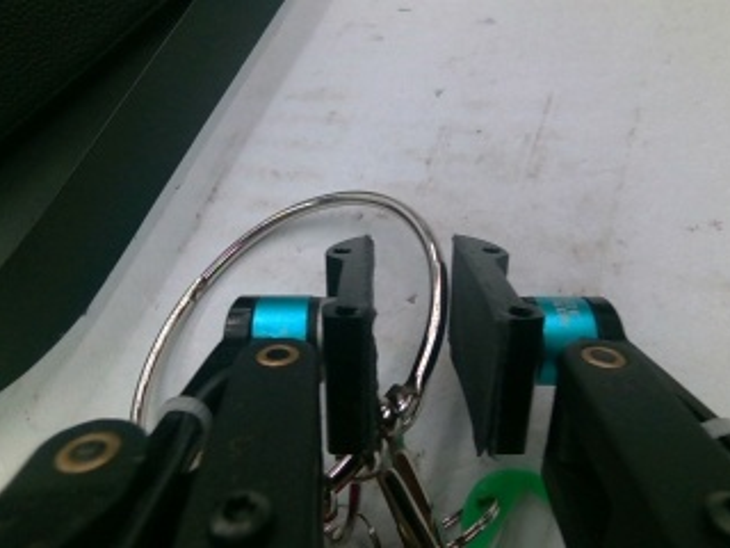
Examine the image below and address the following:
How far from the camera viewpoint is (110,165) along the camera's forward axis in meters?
0.154

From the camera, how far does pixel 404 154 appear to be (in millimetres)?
147

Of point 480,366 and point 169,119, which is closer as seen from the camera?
point 480,366

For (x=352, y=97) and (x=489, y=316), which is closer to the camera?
(x=489, y=316)

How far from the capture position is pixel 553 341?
7.7cm

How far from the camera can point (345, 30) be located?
0.182m

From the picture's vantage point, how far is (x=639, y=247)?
114 millimetres

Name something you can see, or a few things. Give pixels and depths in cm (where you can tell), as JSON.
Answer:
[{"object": "thin metal key ring", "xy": [343, 197]}, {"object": "green tag", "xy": [507, 498], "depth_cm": 9.7}]

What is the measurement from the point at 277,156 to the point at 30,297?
0.085 meters

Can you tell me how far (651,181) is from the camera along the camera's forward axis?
0.392ft

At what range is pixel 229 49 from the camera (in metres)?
0.183

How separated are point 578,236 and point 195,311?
0.108 m

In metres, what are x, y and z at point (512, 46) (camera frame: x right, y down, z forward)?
(0.046, -0.070, 0.152)

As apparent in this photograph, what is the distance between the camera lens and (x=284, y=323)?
3.20 inches

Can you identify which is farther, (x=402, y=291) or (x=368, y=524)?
(x=402, y=291)

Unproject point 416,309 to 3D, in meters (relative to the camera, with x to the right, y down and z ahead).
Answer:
(0.013, 0.009, 0.125)

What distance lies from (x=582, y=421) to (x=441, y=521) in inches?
2.06

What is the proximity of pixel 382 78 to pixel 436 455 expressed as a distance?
4.69 inches
